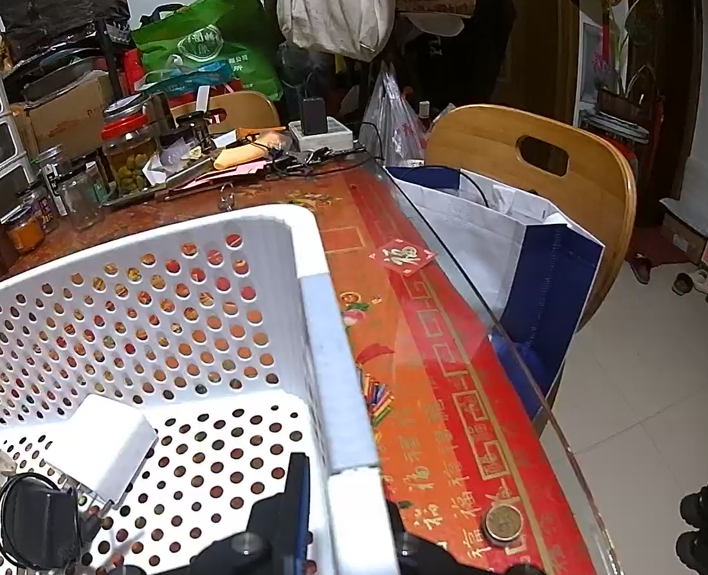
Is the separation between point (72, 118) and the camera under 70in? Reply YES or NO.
YES.
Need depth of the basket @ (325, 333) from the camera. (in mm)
About 105mm.
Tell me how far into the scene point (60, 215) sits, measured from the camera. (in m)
About 0.613m.
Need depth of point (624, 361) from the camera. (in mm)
About 1224mm.
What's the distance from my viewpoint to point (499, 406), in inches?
About 9.2in.
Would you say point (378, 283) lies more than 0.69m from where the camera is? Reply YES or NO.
NO.
